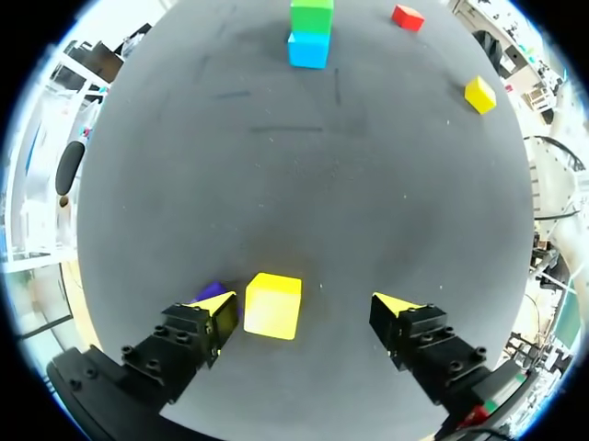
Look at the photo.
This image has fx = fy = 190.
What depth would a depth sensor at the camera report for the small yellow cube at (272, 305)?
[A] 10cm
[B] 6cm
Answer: A
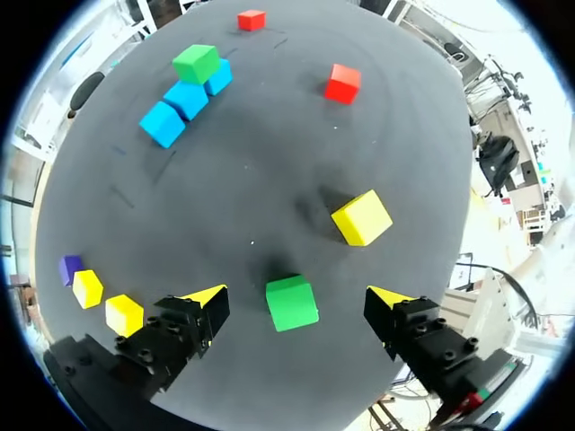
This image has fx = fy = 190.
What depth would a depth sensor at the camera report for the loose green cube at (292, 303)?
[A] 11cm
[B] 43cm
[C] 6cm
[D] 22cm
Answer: A
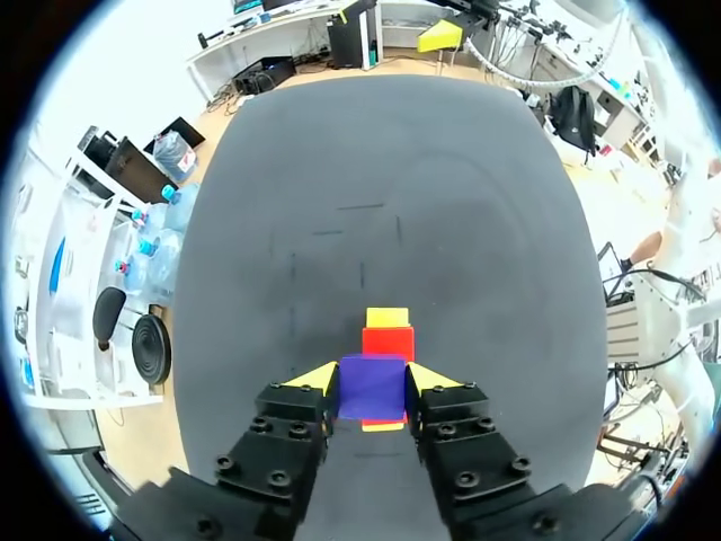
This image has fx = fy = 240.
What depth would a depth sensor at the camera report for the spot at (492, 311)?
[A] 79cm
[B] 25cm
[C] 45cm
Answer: B
